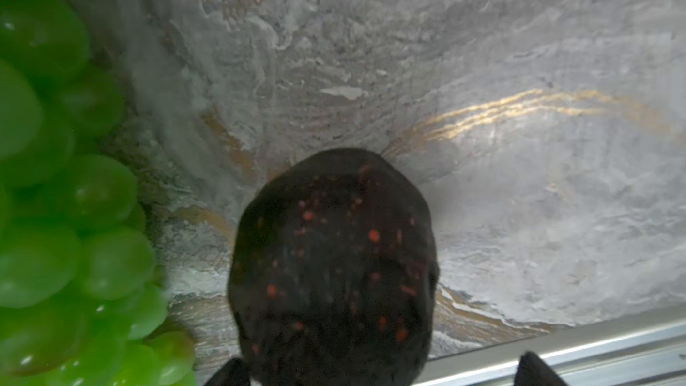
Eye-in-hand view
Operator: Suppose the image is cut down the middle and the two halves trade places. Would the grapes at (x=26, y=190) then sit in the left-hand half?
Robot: no
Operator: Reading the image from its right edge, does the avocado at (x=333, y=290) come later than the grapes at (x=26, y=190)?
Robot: no
